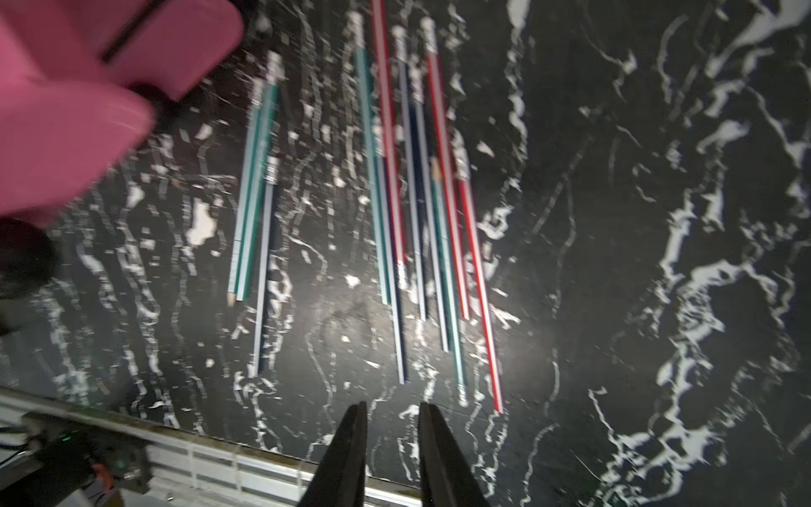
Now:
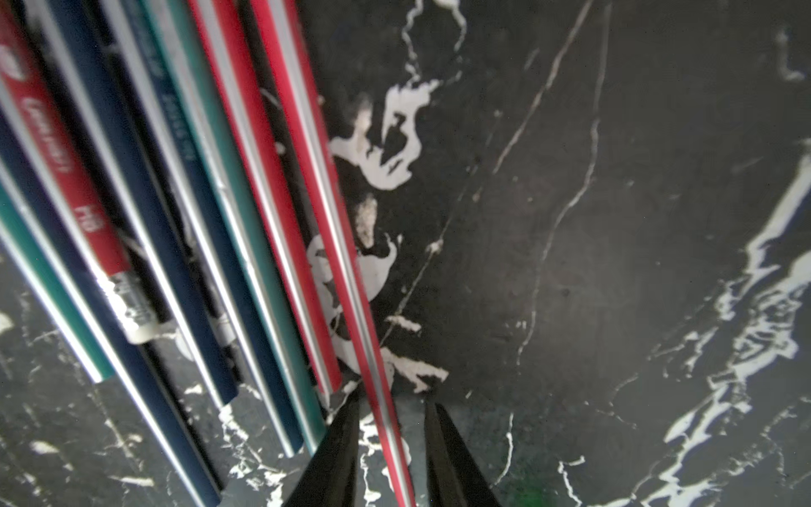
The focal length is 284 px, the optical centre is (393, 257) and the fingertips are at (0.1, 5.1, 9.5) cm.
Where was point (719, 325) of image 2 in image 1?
[663, 305]
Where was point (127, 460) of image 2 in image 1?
[373, 351]
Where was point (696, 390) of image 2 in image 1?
[666, 346]
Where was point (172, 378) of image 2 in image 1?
[403, 309]
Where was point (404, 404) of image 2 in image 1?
[498, 335]
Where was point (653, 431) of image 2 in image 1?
[647, 374]
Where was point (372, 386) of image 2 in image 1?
[485, 323]
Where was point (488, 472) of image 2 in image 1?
[546, 389]
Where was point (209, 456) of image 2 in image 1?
[405, 354]
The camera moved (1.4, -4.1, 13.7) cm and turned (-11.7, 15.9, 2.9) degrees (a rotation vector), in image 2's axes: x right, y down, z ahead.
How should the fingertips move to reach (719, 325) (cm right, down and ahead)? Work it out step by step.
Match in image 1: (663, 305)
Lens distortion: small
Without the rotation = (663, 305) rotated by (11.7, -15.9, -2.9) degrees = (541, 234)
Disparity in x = 541 − 719 = -178 px
Pixels from centre = 541 − 393 = 148 px
Depth = (focal length × move right − pixels from centre × move ahead) / disparity = (284 × 1.4 − 148 × 13.7) / (-178) = (397.6 − 2027.6) / (-178) = -1630 / (-178) = 9.2 cm
Right of the camera ≈ 10.5 cm
Down from the camera ≈ 2.0 cm
Offset = (right, down, depth) − fingertips = (10.5, 2.0, 9.2) − (0.1, 5.1, 9.5) = (10.4, -3.1, -0.3) cm
If I closed now, would that point be between the fingertips? no
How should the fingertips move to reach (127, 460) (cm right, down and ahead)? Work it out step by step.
Match in image 1: (373, 351)
Lens distortion: small
Without the rotation = (373, 351) rotated by (11.7, -15.9, -2.9) degrees = (296, 296)
Disparity in x = 296 − 127 = 169 px
Pixels from centre = 296 − 393 = -97 px
Depth = (focal length × move right − pixels from centre × move ahead) / disparity = (284 × 1.4 − (-97) × 13.7) / 169 = (397.6 − (-1328.9)) / 169 = 1726.5 / 169 = 10.2 cm
Right of the camera ≈ -9.6 cm
Down from the camera ≈ 6.8 cm
Offset = (right, down, depth) − fingertips = (-9.6, 6.8, 10.2) − (0.1, 5.1, 9.5) = (-9.7, 1.7, 0.7) cm
If I closed now, would that point be between the fingertips? no
